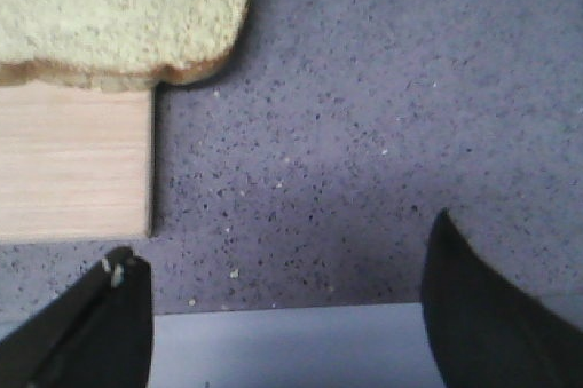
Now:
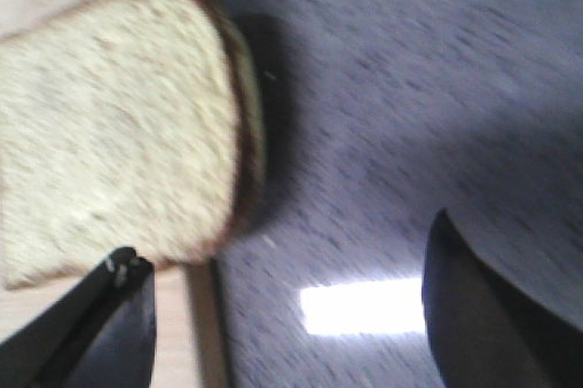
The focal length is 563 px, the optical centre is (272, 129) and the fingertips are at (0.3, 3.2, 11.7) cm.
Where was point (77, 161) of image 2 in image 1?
out of view
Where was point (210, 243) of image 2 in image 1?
[210, 62]
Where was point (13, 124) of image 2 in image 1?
out of view
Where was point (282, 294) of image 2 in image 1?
[218, 130]
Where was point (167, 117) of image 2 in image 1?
out of view
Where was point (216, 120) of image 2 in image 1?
out of view
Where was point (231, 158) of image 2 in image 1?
[241, 14]
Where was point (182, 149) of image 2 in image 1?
out of view
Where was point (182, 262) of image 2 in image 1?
[164, 80]
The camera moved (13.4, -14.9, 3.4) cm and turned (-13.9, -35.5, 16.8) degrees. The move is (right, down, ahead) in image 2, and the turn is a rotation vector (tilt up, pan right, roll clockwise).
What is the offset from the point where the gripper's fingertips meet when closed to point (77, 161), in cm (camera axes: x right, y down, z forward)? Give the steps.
In image 1: out of view, so can't triangulate
Estimated depth ≈ 23.8 cm
Right of the camera = (x − centre x) × depth ÷ focal length = (77 − 272) × 23.8 ÷ 563 = -8.2 cm
Down from the camera = (y − centre y) × depth ÷ focal length = (161 − 129) × 23.8 ÷ 563 = 1.4 cm
Offset = (right, down, depth) − fingertips = (-8.2, 1.4, 23.8) − (0.3, 3.2, 11.7) = (-8.5, -1.8, 12.1) cm
If I closed now, would that point be between the fingertips? no
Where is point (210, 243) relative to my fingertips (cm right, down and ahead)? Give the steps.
In image 1: (210, 62)
Lens distortion: small
With the camera's turn undone = (210, 62) rotated by (13.9, 35.5, -16.8) degrees = (545, -138)
Parallax in y = -138 − 243 = -381 px
Pixels from centre = -138 − 129 = -267 px
Depth = (focal length × move down − pixels from centre × move ahead) ÷ parallax = (563 × (-14.9) − (-267) × 3.4) ÷ (-381) = (-8388.7 − (-907.8)) ÷ (-381) = -7480.9 ÷ (-381) = 19.6 cm
Right of the camera = (x − centre x) × depth ÷ focal length = (210 − 272) × 19.6 ÷ 563 = -2.2 cm
Down from the camera = (y − centre y) × depth ÷ focal length = (243 − 129) × 19.6 ÷ 563 = 4.0 cm
Offset = (right, down, depth) − fingertips = (-2.2, 4.0, 19.6) − (0.3, 3.2, 11.7) = (-2.5, 0.8, 7.9) cm
If I closed now, would that point be between the fingertips? no
